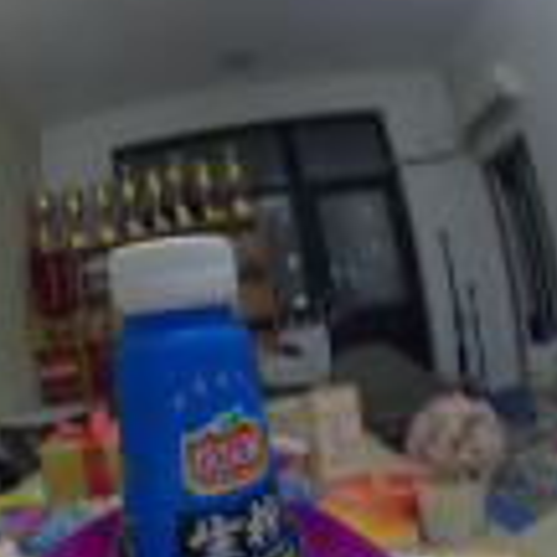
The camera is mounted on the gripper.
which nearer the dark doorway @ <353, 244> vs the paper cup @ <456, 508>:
the paper cup
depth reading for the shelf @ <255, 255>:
3.25 m
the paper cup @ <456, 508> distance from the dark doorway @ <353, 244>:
3.21 m
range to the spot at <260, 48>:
3.00 m
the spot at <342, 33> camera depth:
2.94 m
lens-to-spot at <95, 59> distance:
2.64 m
